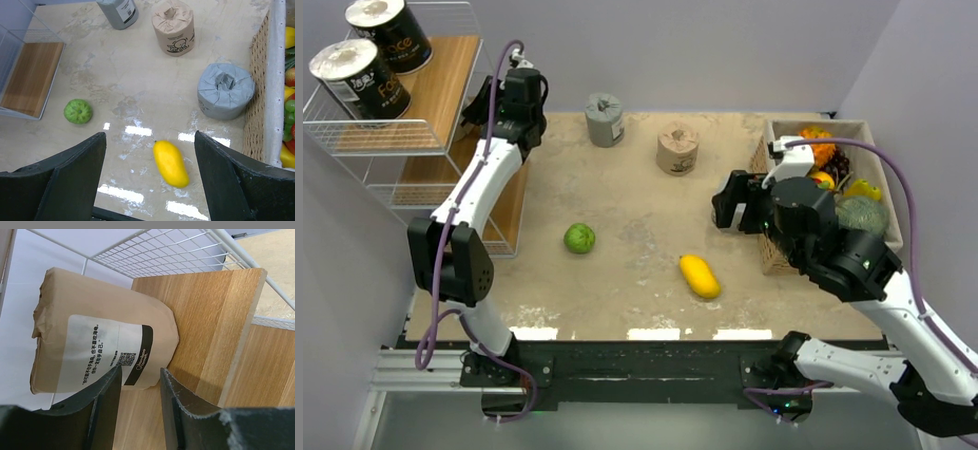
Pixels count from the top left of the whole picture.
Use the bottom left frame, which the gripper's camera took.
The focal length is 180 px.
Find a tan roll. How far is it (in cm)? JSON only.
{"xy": [101, 330], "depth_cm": 13.0}
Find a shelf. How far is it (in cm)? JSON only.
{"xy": [216, 321], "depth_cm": 14.6}
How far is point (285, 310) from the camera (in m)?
0.33
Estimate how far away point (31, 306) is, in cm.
28.9
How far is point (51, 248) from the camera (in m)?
0.28
